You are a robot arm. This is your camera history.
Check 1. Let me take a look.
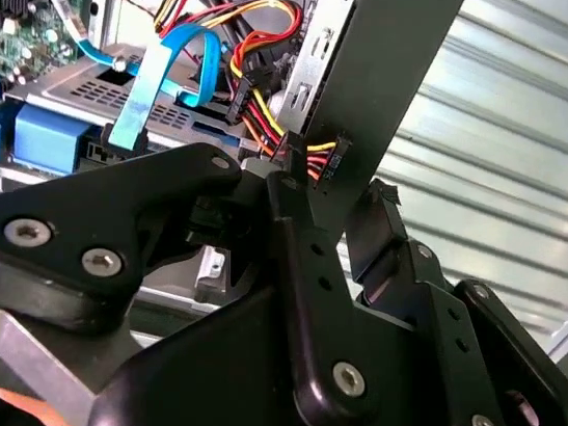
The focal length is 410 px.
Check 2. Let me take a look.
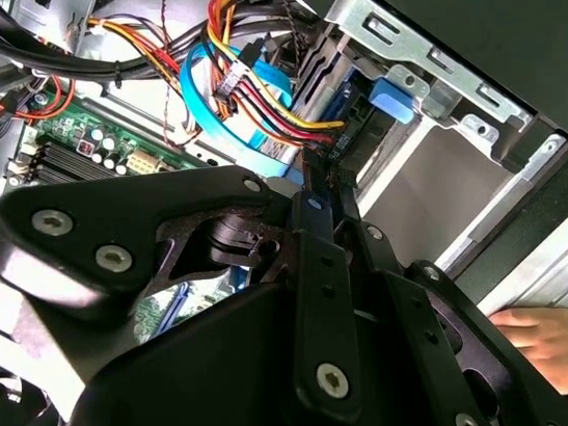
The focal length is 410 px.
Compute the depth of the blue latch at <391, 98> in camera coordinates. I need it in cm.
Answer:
14.8
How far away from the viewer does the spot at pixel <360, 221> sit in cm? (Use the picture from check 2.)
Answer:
12.8
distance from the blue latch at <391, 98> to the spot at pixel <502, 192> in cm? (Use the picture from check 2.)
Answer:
6.0
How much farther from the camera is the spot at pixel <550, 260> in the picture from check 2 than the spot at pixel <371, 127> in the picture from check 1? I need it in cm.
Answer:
22.2
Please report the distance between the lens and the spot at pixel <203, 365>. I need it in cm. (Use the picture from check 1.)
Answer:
6.3
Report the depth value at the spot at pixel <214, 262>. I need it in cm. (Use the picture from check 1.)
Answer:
22.2
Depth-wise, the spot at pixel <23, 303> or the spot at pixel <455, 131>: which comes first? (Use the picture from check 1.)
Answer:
spot at pixel <23, 303>
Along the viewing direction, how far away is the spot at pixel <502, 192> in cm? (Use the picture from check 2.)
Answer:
16.1
